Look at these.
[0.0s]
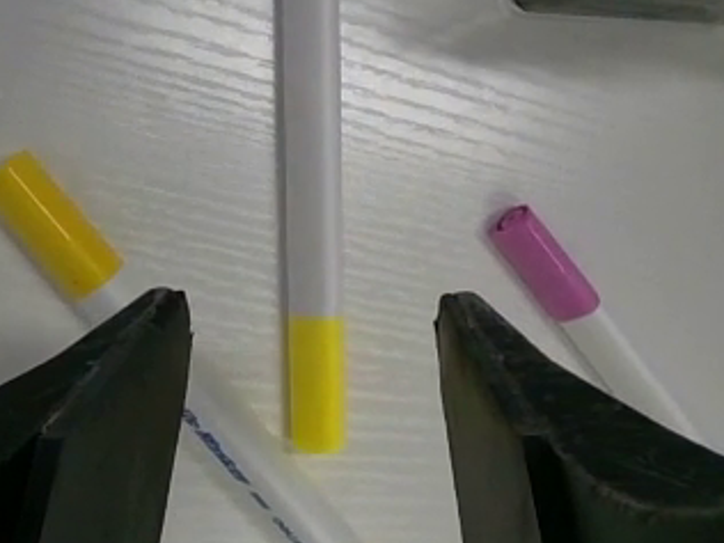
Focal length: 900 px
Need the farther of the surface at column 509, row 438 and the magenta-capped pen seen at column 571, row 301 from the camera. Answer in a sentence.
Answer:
That's the magenta-capped pen seen at column 571, row 301.
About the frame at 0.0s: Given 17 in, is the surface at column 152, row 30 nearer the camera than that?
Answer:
Yes
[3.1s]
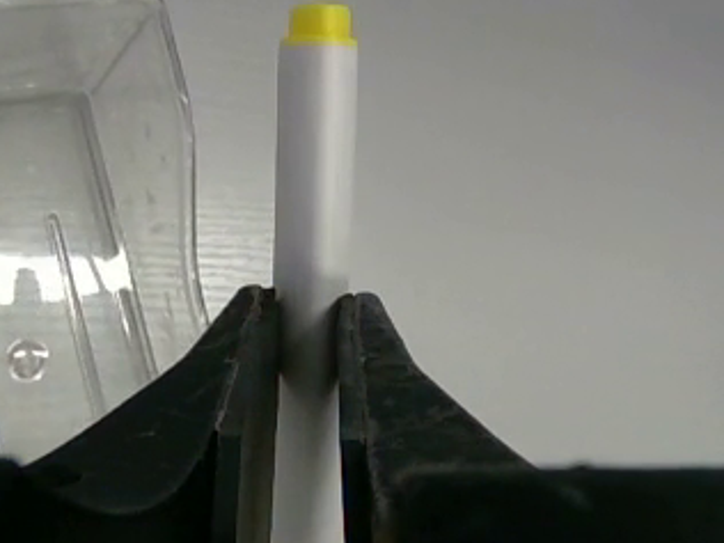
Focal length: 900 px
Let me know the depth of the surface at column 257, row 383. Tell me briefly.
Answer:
Looks like 4.5 in.
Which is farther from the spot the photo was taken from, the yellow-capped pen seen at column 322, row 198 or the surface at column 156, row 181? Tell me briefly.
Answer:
The surface at column 156, row 181, by depth.
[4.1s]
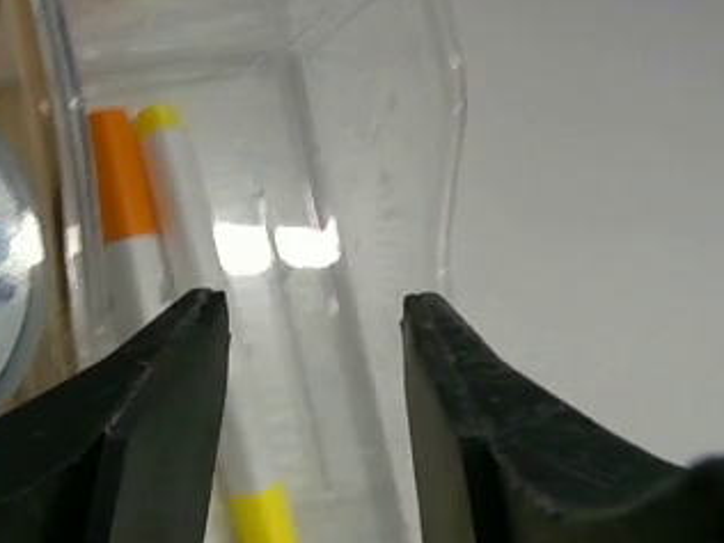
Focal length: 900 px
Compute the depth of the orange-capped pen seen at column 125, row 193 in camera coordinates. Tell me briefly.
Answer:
7.8 in.
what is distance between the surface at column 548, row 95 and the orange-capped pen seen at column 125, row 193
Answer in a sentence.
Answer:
It's about 5.4 in.
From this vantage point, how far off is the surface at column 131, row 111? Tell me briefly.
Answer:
Approximately 8.3 in.
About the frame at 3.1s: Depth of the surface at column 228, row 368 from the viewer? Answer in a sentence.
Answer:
I'd estimate 4.2 in.
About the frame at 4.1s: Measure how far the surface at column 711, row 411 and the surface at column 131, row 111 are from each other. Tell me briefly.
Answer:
~7.9 in
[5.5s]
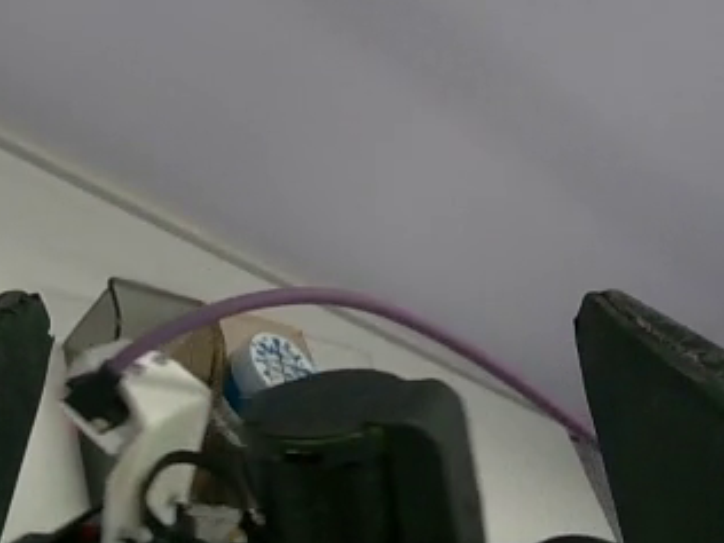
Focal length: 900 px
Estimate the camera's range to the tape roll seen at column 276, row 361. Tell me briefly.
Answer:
Roughly 23.7 in from the viewpoint.
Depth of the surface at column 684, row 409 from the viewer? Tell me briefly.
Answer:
Depth: 4.2 in.
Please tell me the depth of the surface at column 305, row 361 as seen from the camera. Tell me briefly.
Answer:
Maybe 24.7 in.
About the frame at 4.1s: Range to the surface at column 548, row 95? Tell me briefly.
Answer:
About 10.8 in.
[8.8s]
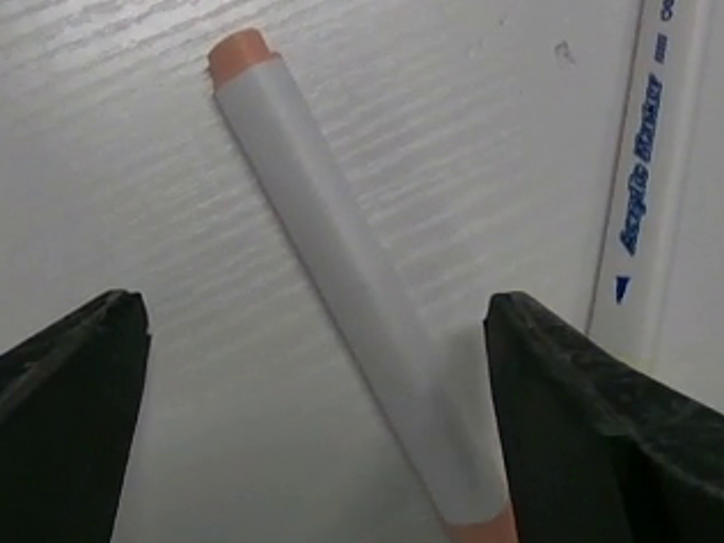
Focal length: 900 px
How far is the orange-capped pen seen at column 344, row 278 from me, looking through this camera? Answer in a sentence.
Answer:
The camera is 6.2 in from the orange-capped pen seen at column 344, row 278.
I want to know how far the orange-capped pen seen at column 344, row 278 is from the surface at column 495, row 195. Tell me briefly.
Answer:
Roughly 1.3 in.
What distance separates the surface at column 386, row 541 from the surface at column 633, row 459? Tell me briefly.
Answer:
Roughly 3.5 in in a straight line.
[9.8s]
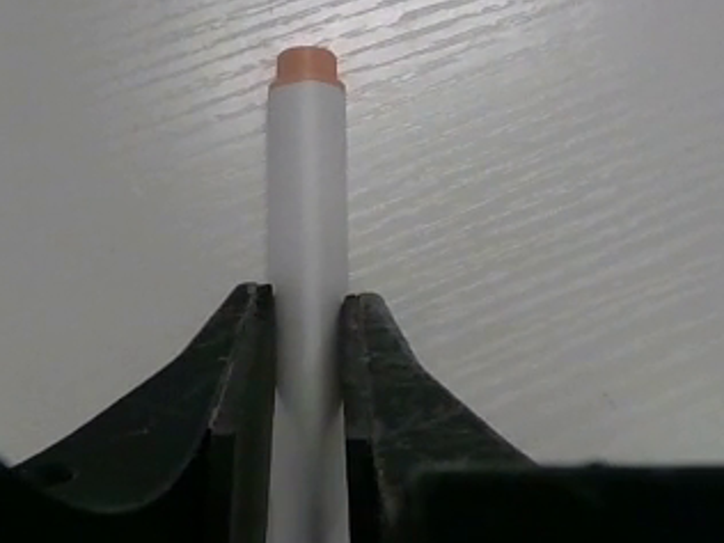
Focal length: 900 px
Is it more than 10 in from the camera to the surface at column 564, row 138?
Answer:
No
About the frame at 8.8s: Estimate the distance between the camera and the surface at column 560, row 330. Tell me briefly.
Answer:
4.8 in.
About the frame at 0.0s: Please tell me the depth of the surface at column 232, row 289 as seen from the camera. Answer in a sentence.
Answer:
That's 7.7 in.
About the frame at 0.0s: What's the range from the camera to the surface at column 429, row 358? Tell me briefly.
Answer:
8.5 in or so.
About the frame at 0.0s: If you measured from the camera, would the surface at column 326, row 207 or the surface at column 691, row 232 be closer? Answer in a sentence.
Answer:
It looks like the surface at column 326, row 207 is nearer.
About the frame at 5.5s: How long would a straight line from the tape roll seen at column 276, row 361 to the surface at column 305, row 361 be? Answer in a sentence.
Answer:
I'd say 1.2 in.
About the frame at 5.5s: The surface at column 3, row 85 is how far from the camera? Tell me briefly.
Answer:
About 26.9 in from the camera.
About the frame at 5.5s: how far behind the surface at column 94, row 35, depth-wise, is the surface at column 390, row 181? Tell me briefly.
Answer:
Roughly 6.0 in farther from the camera.
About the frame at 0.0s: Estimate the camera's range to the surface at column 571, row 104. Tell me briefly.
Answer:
Depth: 9.0 in.
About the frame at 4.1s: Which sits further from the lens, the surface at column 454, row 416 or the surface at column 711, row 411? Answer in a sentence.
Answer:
I'd go with the surface at column 711, row 411.
